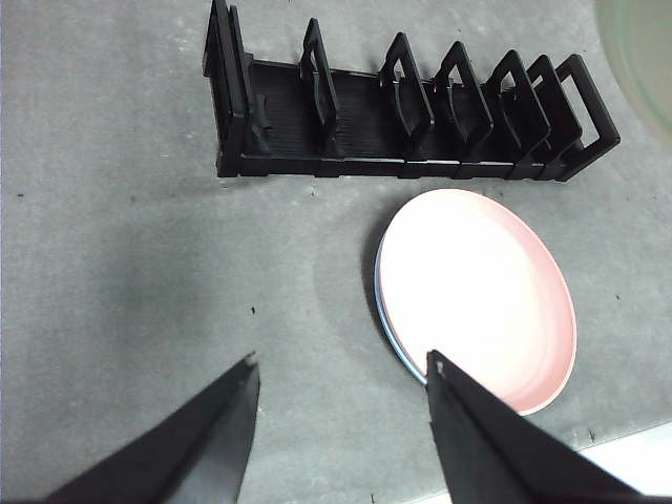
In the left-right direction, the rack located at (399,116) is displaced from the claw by 0.05 meters right.
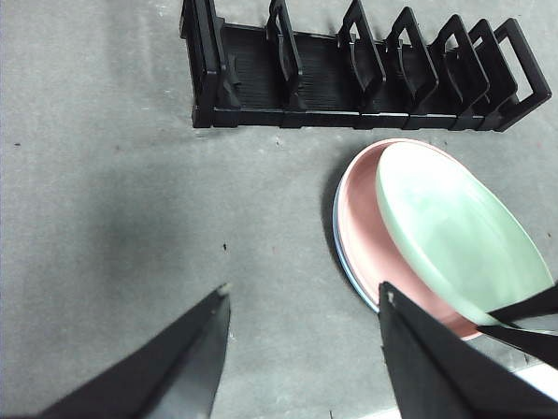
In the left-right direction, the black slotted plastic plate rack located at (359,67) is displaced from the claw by 0.06 meters right.
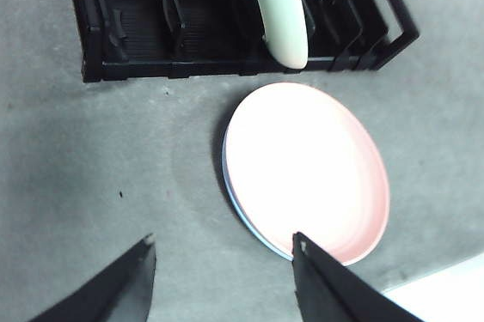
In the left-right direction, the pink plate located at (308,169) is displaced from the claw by 0.09 meters right.
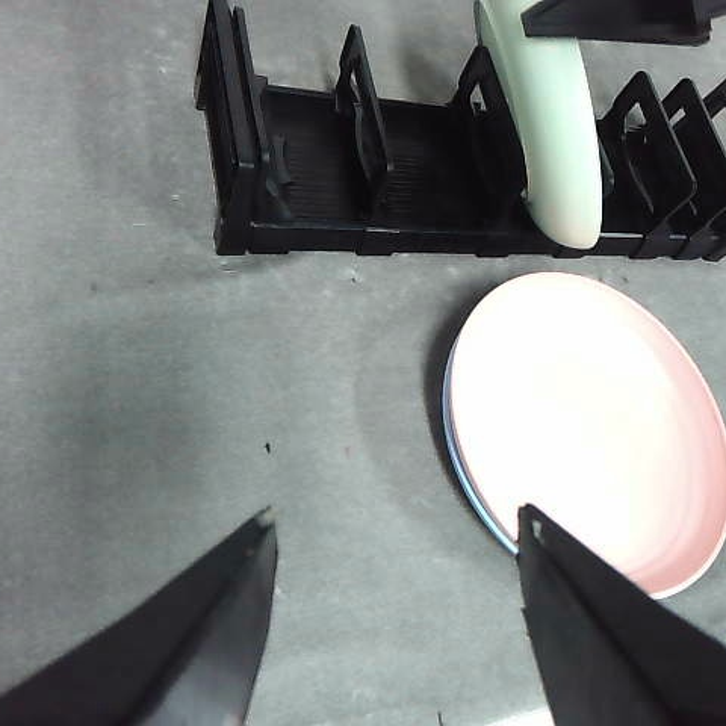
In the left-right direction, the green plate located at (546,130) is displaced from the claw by 0.07 meters right.
